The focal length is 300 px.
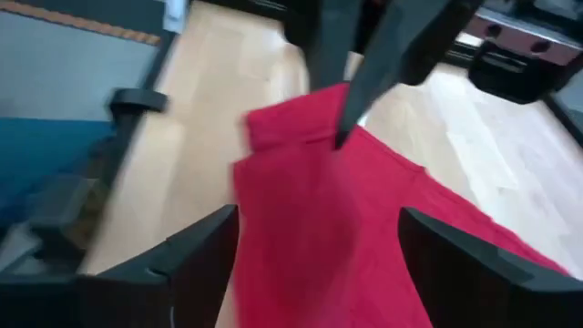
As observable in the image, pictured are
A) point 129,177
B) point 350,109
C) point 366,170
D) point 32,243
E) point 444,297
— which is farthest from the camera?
point 366,170

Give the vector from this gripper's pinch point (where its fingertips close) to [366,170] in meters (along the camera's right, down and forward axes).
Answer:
(0.078, -0.012, 0.245)

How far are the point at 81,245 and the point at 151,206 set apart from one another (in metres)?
0.061

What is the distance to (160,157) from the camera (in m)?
0.292

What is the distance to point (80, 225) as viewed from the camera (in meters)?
0.207

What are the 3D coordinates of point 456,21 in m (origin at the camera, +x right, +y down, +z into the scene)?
(0.063, -0.055, 0.112)

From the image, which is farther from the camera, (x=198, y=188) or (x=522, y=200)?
(x=522, y=200)

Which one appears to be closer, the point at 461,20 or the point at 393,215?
the point at 461,20

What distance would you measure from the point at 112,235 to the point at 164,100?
0.157 meters

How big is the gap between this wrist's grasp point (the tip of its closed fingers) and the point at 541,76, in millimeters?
120

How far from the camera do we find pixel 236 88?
1.240 ft

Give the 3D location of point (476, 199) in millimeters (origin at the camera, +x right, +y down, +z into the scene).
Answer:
(238, 43, 379)

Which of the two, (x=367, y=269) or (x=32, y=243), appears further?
(x=367, y=269)

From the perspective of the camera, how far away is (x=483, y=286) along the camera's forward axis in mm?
66

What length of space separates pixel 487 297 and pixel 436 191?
12.84 inches

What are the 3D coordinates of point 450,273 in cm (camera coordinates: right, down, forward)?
(4.1, 2.8, 7.7)

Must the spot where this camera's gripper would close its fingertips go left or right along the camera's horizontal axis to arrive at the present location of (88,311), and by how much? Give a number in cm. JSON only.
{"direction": "left", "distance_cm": 3.7}

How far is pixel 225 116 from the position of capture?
34.6cm

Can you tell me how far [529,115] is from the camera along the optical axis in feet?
1.808

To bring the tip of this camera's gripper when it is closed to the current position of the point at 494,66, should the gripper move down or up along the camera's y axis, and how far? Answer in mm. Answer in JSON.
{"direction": "up", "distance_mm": 65}

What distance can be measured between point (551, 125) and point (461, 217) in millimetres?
376

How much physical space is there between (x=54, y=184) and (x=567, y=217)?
58.1 cm

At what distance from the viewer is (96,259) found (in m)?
0.225

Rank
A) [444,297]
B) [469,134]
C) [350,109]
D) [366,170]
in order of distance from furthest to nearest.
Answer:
1. [469,134]
2. [366,170]
3. [350,109]
4. [444,297]

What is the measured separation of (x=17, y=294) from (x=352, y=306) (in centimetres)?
25.3

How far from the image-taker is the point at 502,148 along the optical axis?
462 mm

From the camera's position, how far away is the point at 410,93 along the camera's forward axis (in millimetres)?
482
